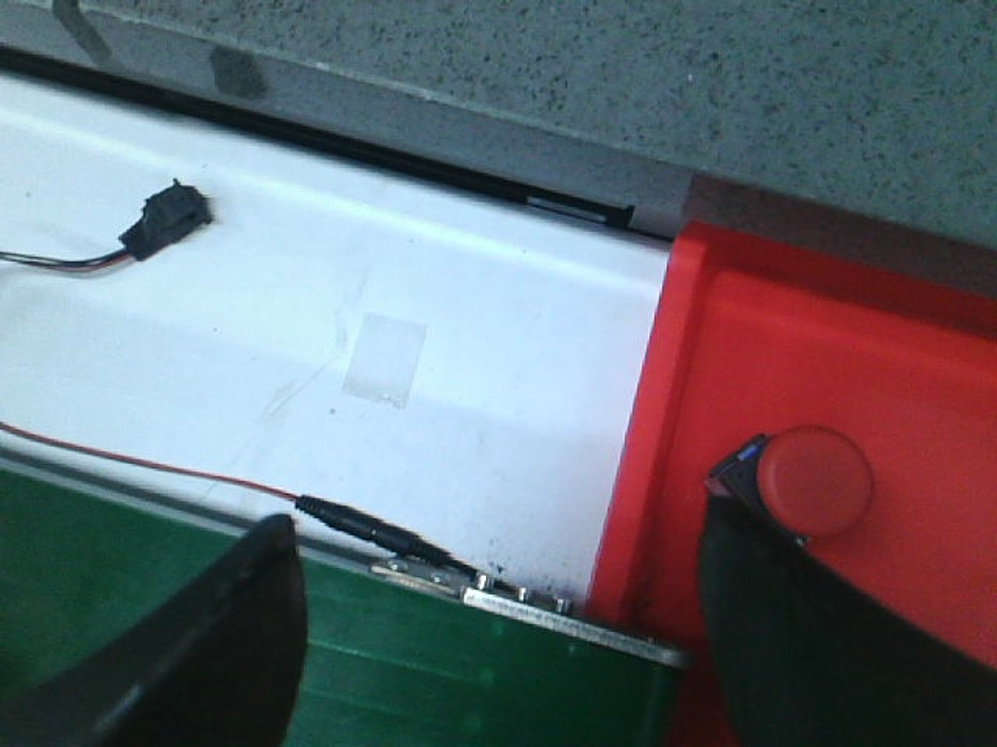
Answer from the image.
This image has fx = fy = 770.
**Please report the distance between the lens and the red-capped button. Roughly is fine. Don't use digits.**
twenty-six centimetres

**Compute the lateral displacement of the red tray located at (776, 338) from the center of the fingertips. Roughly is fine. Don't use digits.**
right twelve centimetres

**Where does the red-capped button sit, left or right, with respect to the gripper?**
right

